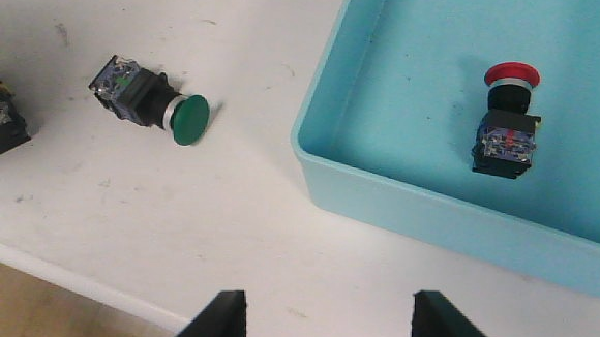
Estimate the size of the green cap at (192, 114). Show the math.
Real span ≈ 3.7 cm
Opposite edges: (178, 142), (202, 96)
Span in the image = sqrt((202 - 178)^2 + (142 - 96)^2) = 52 px
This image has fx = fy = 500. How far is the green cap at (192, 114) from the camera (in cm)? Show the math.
Distance from the camera = focal length * real span / span in the image = 500 * 3.7 / 52 = 35.6 cm
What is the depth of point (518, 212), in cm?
36.1
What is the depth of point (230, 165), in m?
0.372
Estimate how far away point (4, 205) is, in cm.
35.5
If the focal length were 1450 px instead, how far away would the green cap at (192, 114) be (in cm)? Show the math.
Distance from the camera = focal length * real span / span in the image = 1450 * 3.7 / 52 = 103.2 cm
